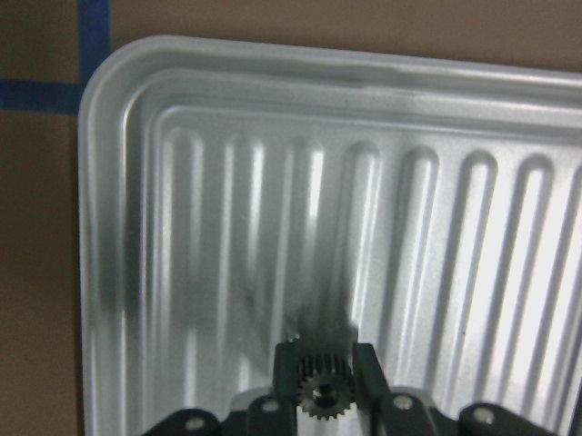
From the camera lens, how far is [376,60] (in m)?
0.135

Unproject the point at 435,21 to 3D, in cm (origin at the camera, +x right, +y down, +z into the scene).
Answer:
(4.6, -6.4, 13.7)

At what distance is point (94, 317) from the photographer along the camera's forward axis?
147mm

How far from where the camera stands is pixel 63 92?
13.8 cm

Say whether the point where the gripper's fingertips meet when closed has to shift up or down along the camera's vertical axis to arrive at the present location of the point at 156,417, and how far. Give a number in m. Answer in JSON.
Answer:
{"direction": "down", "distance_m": 0.019}

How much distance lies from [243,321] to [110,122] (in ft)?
0.267

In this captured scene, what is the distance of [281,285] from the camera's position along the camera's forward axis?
0.152 meters

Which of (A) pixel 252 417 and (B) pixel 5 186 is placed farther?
(B) pixel 5 186

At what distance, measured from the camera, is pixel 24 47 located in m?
0.135

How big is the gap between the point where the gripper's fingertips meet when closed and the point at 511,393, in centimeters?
7.4

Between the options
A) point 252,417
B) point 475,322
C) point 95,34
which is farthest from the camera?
point 475,322

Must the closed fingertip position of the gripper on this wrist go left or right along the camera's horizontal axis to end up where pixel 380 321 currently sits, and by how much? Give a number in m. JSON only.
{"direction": "right", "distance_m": 0.021}

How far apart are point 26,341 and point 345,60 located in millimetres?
151

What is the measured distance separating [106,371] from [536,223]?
0.163 m

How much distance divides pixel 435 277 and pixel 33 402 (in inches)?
6.26

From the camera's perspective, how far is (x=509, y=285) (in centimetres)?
15.5

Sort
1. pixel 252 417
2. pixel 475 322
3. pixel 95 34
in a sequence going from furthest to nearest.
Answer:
pixel 475 322 → pixel 95 34 → pixel 252 417

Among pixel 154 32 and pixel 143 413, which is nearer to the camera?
pixel 154 32

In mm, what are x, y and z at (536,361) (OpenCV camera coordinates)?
(93, 55, 162)

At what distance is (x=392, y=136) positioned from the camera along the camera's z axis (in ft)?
0.467

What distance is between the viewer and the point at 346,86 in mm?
138

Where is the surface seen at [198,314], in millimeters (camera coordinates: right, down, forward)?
(-34, 35, 153)

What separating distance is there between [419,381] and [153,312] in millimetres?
103

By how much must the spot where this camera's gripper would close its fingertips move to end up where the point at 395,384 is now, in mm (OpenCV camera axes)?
(27, 6, 2)

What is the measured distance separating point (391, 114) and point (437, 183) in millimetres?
29

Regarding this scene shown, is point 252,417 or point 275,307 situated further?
point 275,307

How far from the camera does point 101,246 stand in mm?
142
